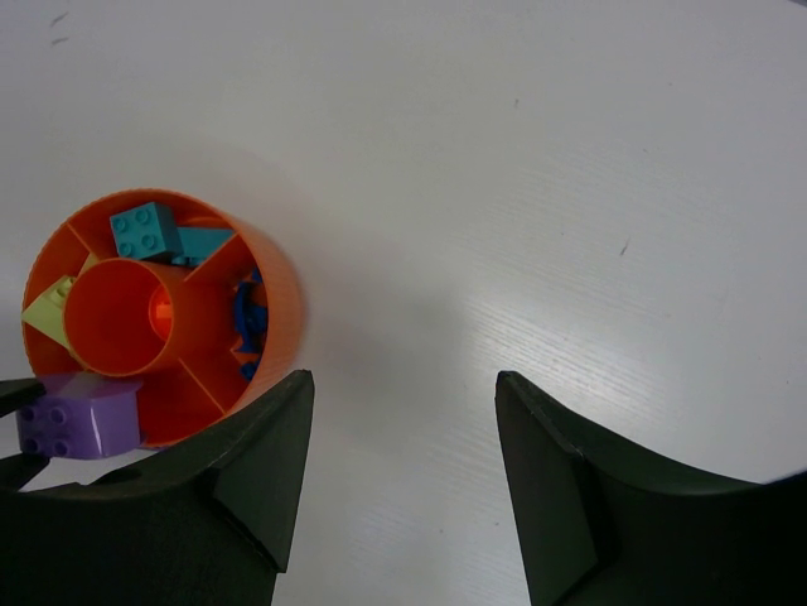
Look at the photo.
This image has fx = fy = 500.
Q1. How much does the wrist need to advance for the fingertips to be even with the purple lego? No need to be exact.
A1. About 3 centimetres

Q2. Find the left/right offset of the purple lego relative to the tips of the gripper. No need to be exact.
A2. 15 centimetres left

